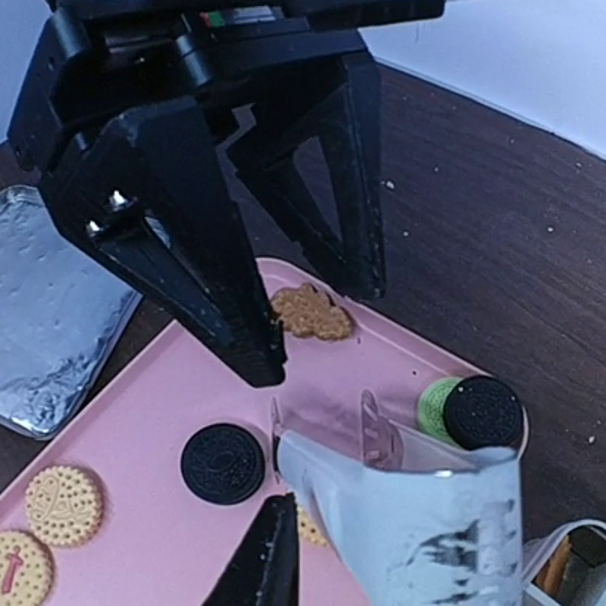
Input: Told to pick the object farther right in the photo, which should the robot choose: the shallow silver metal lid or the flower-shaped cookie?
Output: the flower-shaped cookie
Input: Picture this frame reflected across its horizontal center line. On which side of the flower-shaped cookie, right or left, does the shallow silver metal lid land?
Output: left
